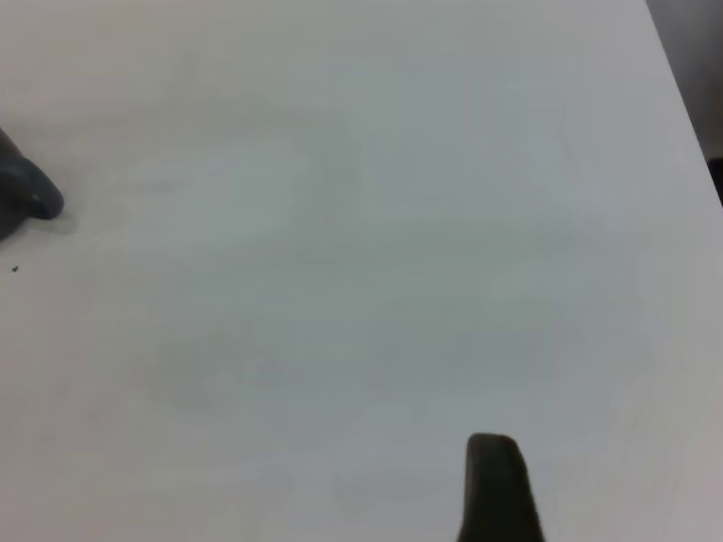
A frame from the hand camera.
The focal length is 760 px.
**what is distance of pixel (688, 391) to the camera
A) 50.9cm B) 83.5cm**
A) 50.9cm

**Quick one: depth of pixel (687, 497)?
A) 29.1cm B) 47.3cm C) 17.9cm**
B) 47.3cm

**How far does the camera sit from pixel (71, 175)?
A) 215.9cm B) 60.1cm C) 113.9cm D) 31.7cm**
B) 60.1cm

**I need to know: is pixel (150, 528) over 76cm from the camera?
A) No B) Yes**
A) No

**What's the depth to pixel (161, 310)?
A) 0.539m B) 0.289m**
A) 0.539m

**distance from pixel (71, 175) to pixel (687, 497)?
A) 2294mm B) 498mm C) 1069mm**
B) 498mm

